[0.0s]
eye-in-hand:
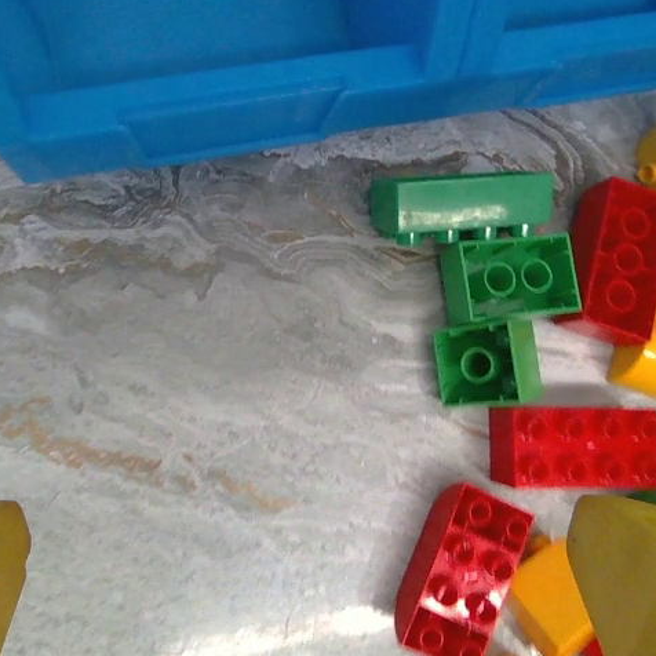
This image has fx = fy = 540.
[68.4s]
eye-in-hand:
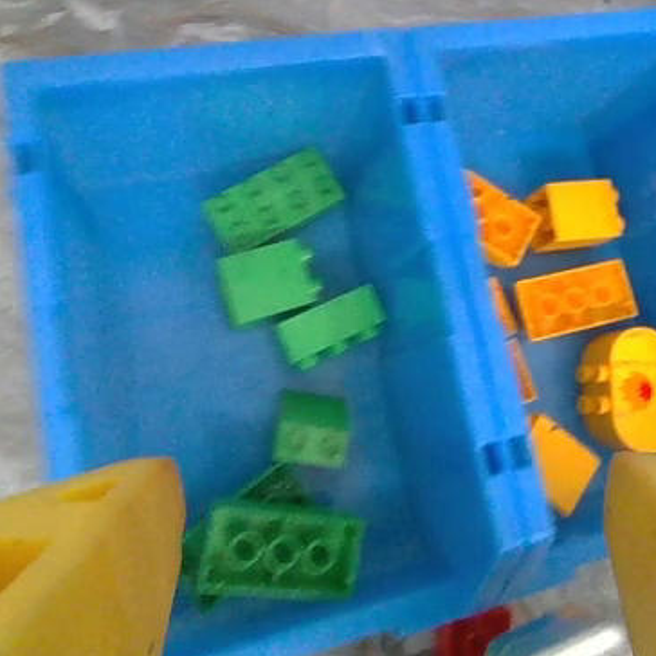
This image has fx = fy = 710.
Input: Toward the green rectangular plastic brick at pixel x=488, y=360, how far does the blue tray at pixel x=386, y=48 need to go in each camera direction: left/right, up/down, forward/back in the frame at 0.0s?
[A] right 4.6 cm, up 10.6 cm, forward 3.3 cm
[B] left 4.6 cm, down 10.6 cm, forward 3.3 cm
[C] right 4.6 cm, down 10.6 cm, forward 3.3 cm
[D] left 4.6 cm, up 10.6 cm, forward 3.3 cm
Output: [C] right 4.6 cm, down 10.6 cm, forward 3.3 cm
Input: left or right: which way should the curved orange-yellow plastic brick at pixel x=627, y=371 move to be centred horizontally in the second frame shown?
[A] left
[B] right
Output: [A] left
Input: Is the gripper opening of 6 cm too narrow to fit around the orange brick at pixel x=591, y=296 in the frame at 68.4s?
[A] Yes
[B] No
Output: [B] No
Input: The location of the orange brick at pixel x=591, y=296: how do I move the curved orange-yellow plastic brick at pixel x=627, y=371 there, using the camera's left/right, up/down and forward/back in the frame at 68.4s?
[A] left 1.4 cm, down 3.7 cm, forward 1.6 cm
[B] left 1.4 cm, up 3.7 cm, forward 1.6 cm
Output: [B] left 1.4 cm, up 3.7 cm, forward 1.6 cm
